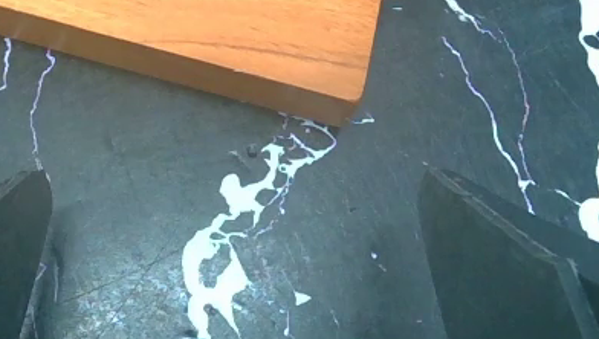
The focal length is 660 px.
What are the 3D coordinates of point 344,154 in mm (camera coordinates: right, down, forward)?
(12, -4, 184)

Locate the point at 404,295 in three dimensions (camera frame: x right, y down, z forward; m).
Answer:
(0.026, 0.032, 0.176)

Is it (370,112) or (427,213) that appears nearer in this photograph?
(427,213)

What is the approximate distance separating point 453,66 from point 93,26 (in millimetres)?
104

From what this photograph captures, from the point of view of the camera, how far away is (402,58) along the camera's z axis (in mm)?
197

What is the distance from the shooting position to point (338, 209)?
0.180 meters

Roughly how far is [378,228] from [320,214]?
1.6 centimetres

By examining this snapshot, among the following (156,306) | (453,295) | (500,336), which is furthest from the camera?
(156,306)

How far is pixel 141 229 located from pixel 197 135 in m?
0.029

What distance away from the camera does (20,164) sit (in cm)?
16.8

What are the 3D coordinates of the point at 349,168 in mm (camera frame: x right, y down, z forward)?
(13, -1, 183)

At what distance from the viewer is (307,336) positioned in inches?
6.63

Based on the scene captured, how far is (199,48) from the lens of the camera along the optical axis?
6.47 inches

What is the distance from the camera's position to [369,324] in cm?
17.2

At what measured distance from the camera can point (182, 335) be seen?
163 mm

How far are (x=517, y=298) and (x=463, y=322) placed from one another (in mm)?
26

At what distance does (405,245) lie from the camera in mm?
180

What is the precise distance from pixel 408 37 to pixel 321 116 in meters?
0.041

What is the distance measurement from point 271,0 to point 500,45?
76mm

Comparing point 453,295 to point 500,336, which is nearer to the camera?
point 500,336

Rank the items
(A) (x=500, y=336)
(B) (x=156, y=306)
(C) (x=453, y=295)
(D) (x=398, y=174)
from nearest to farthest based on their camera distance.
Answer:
1. (A) (x=500, y=336)
2. (C) (x=453, y=295)
3. (B) (x=156, y=306)
4. (D) (x=398, y=174)

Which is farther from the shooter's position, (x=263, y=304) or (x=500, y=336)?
(x=263, y=304)

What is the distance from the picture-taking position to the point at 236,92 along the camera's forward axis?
0.580 feet
